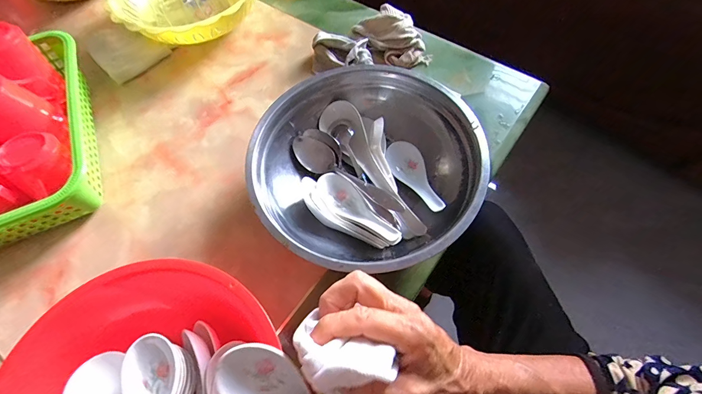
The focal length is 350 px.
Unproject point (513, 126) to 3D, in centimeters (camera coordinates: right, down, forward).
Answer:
(22.0, -9.6, 47.4)

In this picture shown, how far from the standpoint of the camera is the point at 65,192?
0.40 meters

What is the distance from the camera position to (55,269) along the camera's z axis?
1.379 feet

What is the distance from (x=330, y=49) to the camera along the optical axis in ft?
1.72

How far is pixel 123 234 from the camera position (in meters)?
0.43

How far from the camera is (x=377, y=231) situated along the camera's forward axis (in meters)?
0.38

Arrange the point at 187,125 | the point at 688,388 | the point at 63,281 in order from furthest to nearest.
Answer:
the point at 187,125 > the point at 63,281 > the point at 688,388

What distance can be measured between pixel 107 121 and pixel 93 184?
0.379 feet

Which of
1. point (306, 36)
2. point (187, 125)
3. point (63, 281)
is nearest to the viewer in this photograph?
point (63, 281)

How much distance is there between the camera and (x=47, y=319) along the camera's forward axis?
31.1cm

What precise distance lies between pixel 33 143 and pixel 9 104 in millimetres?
59

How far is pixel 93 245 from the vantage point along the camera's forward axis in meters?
0.43

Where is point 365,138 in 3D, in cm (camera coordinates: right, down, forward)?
(1.8, -7.4, 44.2)

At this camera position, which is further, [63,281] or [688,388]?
[63,281]

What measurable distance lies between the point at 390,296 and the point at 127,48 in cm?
59.3

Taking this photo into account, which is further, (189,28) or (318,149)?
(189,28)

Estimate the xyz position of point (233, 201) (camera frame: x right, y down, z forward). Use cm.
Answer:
(-15.0, 0.6, 44.5)

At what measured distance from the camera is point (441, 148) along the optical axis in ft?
1.38

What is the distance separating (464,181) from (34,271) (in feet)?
1.71

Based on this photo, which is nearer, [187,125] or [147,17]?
[187,125]

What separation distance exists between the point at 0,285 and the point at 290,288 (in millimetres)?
349

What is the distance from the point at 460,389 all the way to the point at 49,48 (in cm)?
66.4

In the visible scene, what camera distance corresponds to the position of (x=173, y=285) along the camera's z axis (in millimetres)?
335
